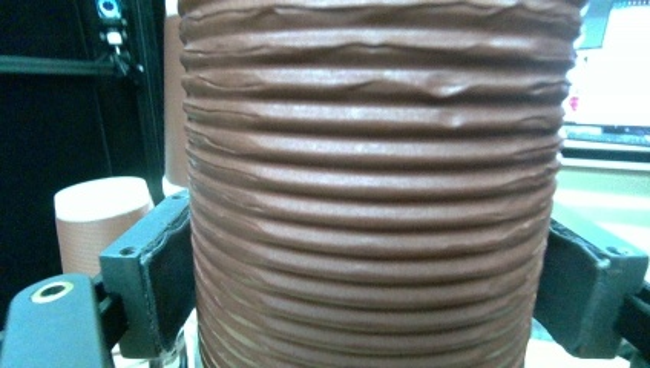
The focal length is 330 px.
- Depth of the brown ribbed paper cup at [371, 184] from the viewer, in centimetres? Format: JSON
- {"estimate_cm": 4.9}
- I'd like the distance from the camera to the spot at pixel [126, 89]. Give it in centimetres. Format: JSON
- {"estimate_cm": 127.3}
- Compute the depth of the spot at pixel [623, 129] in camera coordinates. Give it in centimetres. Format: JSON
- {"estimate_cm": 149.2}
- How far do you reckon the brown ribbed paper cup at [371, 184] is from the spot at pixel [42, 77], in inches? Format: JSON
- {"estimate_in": 52.9}
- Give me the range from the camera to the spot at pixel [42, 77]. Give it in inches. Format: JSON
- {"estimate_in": 40.0}
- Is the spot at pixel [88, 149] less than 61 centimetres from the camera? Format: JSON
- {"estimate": false}
